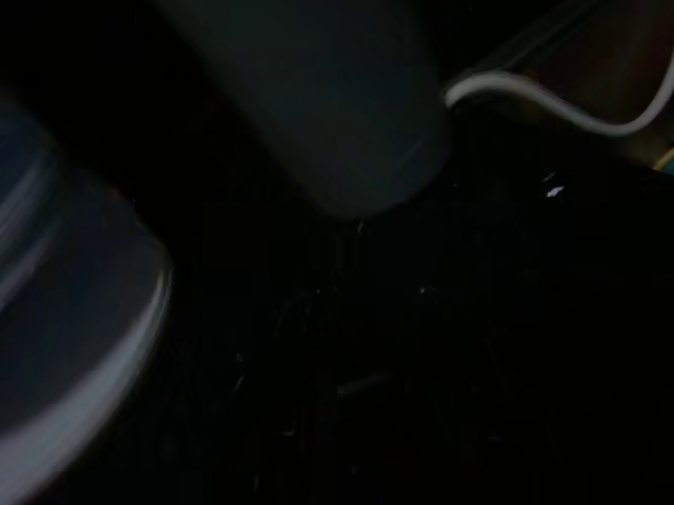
I need the depth offset of point (161, 275) relative to point (493, 440), please. (in inches)
About 6.9 inches further away.
Does point (150, 347) sit beyond the 17 inches mark from the camera?
No.
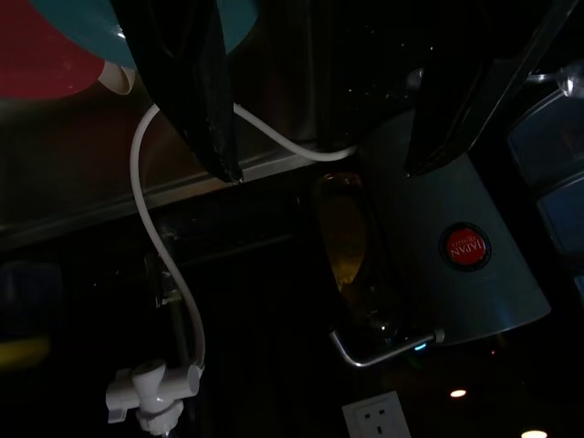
I need the depth offset of point (91, 76) relative to point (383, 198), please. (in inches)
About 2.6 inches further away.
Does point (105, 100) sit beyond the 9 inches mark from the camera?
Yes.
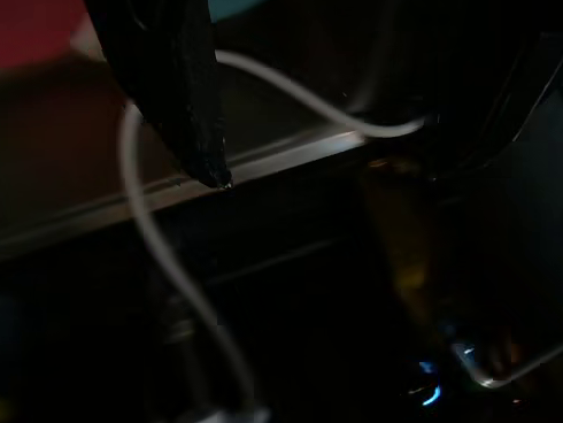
Does point (315, 123) sit beyond the 40 inches mark from the camera?
No.
